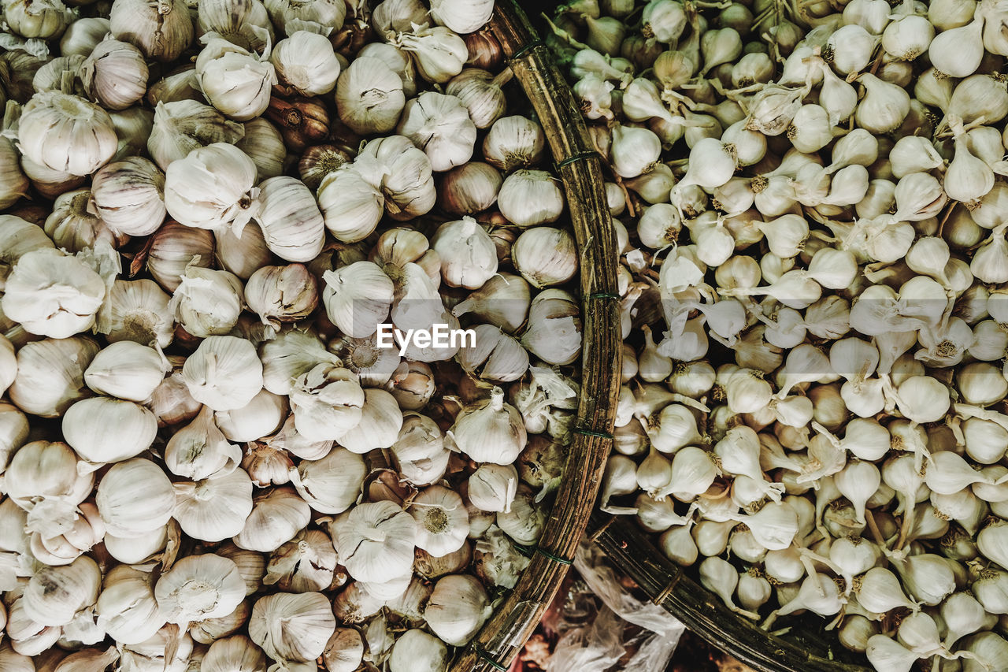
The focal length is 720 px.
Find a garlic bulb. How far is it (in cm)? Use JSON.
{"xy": [187, 130], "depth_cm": 38.2}
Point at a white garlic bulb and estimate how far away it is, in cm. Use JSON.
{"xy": [198, 588], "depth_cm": 37.3}
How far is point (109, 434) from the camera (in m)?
0.35
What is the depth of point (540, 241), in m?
0.44
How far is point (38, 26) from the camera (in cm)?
41.0
